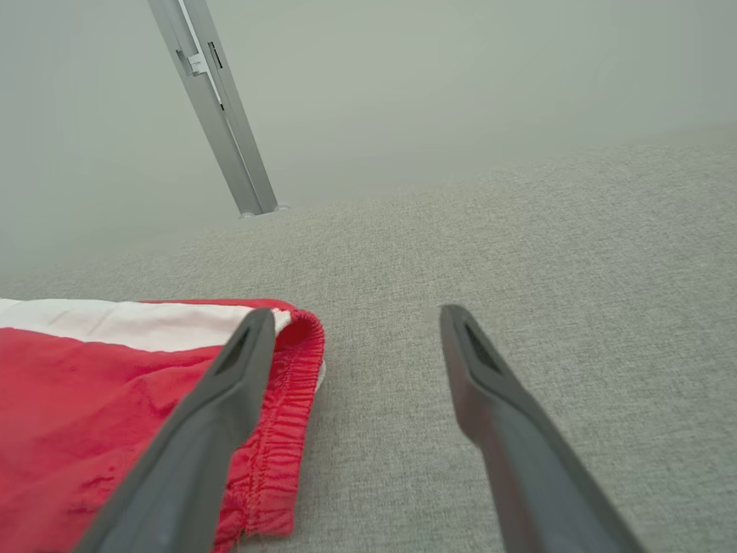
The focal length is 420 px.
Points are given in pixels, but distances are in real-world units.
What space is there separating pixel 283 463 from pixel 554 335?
14.0 cm

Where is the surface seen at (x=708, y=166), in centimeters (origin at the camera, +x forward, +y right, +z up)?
(31.8, 24.9, 8.0)

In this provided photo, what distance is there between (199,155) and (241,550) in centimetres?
64.4

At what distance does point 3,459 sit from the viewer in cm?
19.3

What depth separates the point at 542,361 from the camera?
0.198 metres

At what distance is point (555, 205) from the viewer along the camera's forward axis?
30.6cm

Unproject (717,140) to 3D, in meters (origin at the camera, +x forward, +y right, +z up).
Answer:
(0.355, 0.286, 0.111)

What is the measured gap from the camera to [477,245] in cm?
28.1

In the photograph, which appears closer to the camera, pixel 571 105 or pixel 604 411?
pixel 604 411

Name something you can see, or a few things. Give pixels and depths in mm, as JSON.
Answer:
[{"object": "garment", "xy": [53, 407], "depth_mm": 213}]

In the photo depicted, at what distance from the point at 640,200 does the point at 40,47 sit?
77.5 cm

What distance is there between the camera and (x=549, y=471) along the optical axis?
65mm

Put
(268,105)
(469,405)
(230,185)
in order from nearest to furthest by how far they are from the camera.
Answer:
(469,405)
(268,105)
(230,185)

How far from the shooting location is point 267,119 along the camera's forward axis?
644 mm

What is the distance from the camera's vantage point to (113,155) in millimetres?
670

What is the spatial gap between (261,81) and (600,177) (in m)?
0.485

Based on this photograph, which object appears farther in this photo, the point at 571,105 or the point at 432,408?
the point at 571,105

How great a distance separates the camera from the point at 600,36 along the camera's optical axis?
1.925 feet
